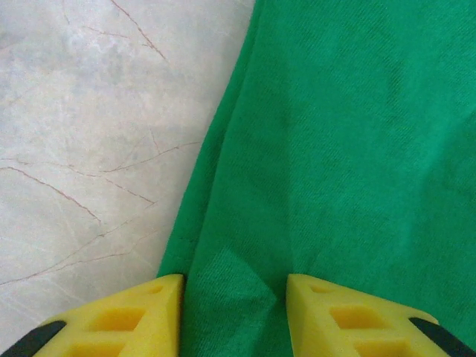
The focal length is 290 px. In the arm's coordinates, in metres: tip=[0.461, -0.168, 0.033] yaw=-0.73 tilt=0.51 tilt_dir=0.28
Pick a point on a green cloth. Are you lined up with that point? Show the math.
Green cloth: at (342, 149)
Going straight down, the gripper lands at: (236, 289)
Error right in the picture ≈ 0.035 m
Error up in the picture ≈ 0.045 m
Picture right, in the arm's axes = (cos(yaw), sin(yaw)) = (cos(-0.73), sin(-0.73)) = (0.745, -0.667)
Picture up, in the arm's axes = (-sin(yaw), cos(yaw)) = (0.667, 0.745)
Move = error right × picture right + error up × picture up = 0.035 × (0.745, -0.667) + 0.045 × (0.667, 0.745) = (0.056, 0.010) m
Target = tip + move = (0.461, -0.168) + (0.056, 0.010) = (0.517, -0.158) m
Distance to move = √(0.056² + 0.010²) = 0.057 m
Lined up (within 0.02 m)? 0.057 ≥ 0.02, so no
